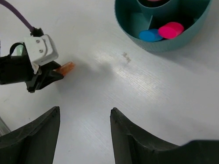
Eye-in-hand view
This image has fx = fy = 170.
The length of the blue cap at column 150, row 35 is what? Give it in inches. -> 1.2 inches
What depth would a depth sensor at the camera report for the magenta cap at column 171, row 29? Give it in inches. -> 9.5 inches
